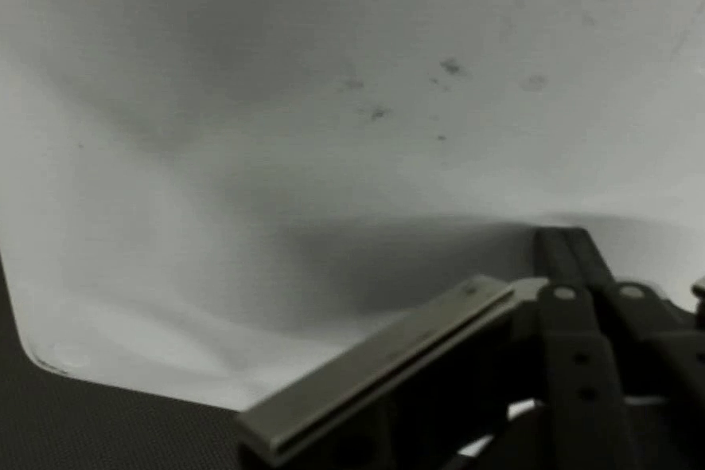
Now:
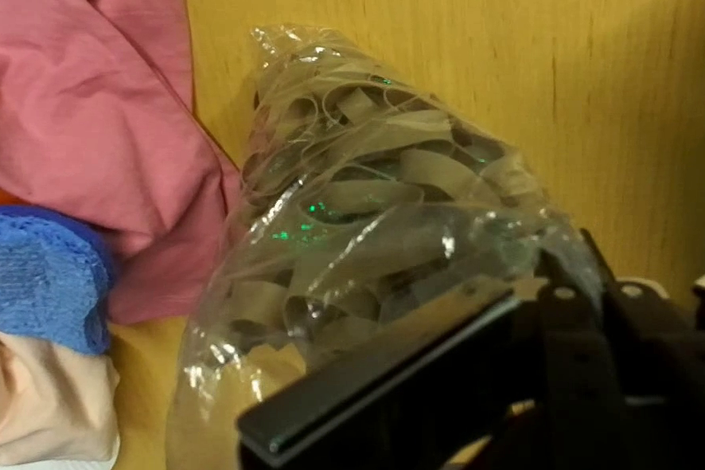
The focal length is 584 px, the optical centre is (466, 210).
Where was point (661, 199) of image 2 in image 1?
out of view
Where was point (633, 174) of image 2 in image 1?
out of view
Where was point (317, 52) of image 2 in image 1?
out of view
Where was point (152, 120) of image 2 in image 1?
out of view
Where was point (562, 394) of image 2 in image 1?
on the gripper
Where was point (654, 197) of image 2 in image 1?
out of view
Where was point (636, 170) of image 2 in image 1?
out of view
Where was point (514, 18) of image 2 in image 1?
out of view
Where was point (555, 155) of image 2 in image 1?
out of view
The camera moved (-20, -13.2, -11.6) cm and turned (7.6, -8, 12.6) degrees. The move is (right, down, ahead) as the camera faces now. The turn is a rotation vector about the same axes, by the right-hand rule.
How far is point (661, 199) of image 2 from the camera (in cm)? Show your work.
Match in image 1: out of view, so can't triangulate
Depth by eye: about 36.0 cm
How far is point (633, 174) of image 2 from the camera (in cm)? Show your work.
Match in image 1: out of view, so can't triangulate
Depth by eye: about 35.2 cm
